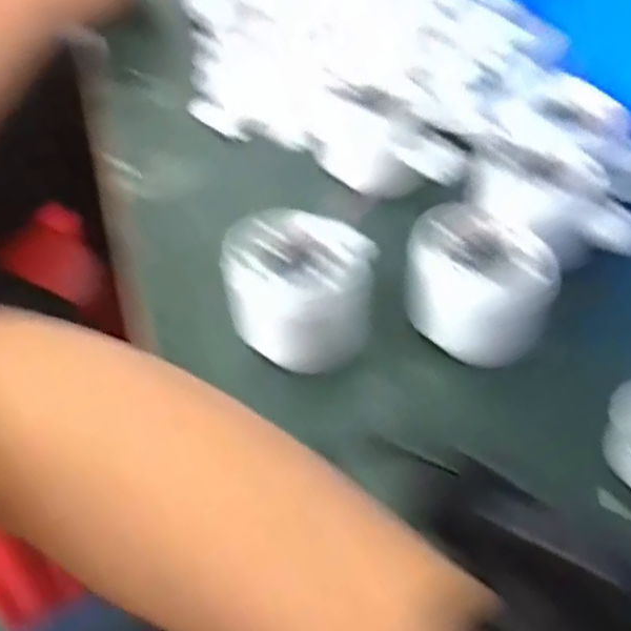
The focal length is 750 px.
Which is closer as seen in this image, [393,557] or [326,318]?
[393,557]

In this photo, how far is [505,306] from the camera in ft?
1.177

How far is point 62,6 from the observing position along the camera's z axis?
1.882 ft

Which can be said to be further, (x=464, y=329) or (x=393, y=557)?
(x=464, y=329)

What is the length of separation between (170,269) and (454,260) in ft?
0.613

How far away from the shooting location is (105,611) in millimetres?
497

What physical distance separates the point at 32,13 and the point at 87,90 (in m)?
0.071

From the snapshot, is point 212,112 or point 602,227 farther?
point 212,112

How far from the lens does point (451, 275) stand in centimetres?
36.9

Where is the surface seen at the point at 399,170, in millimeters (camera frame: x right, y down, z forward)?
(53, -90, 483)

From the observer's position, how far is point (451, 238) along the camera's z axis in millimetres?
373

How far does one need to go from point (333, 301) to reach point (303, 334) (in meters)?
0.023

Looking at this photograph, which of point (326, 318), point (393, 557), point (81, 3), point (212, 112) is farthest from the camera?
point (81, 3)

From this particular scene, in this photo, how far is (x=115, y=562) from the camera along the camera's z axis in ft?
0.636

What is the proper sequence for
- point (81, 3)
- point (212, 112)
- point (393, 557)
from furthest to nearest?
point (81, 3)
point (212, 112)
point (393, 557)

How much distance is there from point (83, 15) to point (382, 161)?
266 mm

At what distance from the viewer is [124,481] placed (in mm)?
192

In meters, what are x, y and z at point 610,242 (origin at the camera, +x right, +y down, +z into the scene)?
(0.161, -0.039, 0.413)

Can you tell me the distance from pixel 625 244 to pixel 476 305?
108 mm

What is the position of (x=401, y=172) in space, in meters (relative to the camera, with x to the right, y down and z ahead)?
(0.054, -0.089, 0.482)

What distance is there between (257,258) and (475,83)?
256mm

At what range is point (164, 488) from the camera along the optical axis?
193mm

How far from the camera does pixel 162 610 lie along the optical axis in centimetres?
19.4
